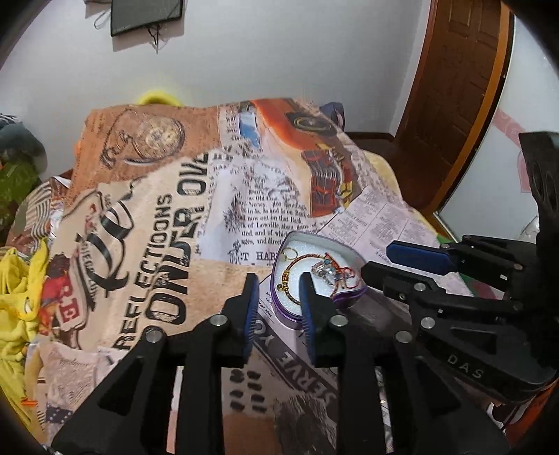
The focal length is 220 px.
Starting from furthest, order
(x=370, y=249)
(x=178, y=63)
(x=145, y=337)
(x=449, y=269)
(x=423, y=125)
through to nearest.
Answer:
(x=423, y=125) > (x=178, y=63) > (x=370, y=249) > (x=449, y=269) > (x=145, y=337)

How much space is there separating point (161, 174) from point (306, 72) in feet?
4.360

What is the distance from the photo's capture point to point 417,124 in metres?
1.494

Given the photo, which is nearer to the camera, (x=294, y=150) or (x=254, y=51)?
(x=294, y=150)

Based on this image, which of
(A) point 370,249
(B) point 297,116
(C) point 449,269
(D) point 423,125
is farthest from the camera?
(D) point 423,125

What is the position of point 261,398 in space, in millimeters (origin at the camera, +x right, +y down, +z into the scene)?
(-14, 129, 122)

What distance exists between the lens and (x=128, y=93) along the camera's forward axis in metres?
0.807

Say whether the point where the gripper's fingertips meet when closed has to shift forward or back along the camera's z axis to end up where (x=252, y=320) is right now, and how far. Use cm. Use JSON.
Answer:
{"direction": "back", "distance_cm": 4.5}

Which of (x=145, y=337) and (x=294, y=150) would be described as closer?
(x=145, y=337)

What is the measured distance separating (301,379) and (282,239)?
16.1cm

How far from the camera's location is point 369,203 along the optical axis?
12.31 inches

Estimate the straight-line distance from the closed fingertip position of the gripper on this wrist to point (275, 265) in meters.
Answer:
0.075

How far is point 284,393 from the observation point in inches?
5.26

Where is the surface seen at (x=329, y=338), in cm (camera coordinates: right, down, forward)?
(1.8, 4.2, 7.0)

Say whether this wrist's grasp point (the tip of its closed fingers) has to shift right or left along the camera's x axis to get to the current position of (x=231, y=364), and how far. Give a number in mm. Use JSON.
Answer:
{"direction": "left", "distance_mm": 17}

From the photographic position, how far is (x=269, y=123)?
1.808 feet

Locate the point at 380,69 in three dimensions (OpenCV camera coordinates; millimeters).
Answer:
(821, -1263, 1261)

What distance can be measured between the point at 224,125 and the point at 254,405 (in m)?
0.638

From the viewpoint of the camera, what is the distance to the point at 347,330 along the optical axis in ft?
0.231

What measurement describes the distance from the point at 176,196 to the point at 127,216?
0.076m

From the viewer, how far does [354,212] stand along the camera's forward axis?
0.981 ft

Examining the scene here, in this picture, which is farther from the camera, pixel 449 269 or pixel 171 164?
pixel 171 164

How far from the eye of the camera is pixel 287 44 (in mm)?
958

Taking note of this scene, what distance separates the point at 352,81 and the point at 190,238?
1.675 meters

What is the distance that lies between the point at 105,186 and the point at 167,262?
0.275 m

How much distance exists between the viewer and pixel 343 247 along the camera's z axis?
8.68 inches

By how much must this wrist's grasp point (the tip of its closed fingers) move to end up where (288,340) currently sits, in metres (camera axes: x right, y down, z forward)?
(0.008, 0.072, 0.050)
